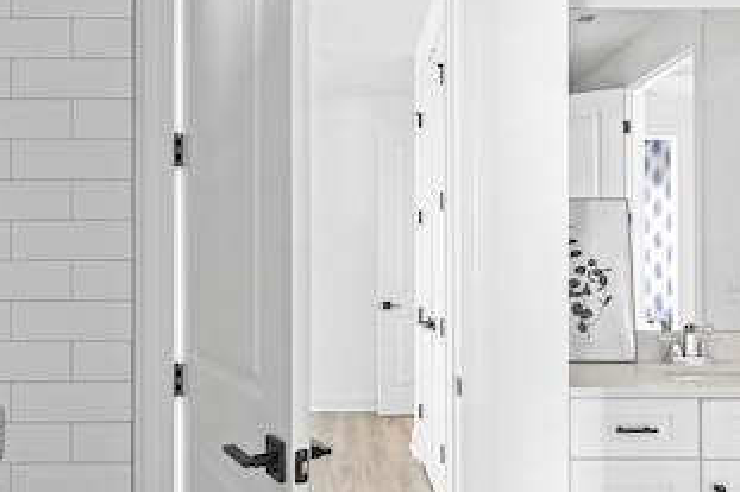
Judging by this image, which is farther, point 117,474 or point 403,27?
point 403,27

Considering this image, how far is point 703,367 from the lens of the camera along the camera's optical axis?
111 inches

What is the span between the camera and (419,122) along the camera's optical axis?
17.3ft

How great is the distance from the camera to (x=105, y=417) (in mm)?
2064

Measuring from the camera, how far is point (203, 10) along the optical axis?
1902mm

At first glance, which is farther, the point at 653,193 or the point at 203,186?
the point at 653,193

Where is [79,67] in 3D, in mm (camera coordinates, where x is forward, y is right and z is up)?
(2072, -727, 445)

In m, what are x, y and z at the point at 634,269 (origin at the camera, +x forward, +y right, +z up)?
(2.91, 0.92, -0.08)

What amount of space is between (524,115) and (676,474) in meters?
1.07

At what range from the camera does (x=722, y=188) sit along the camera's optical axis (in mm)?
2937

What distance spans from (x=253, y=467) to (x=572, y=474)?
3.90ft

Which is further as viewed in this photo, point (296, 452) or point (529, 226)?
point (529, 226)

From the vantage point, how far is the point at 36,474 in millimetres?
2051

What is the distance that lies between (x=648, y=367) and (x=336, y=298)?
4169 millimetres

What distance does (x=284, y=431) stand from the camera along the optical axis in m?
1.34

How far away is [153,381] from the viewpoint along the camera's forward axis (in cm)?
207

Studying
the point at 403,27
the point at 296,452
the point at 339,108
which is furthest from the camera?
the point at 339,108

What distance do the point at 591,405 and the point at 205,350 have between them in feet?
3.55

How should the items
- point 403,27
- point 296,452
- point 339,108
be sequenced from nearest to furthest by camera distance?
point 296,452 < point 403,27 < point 339,108

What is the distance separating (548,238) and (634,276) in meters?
0.88

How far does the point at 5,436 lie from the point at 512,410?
4.21 feet

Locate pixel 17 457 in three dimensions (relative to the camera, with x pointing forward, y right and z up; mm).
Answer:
(2047, -882, -531)

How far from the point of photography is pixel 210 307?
71.8 inches
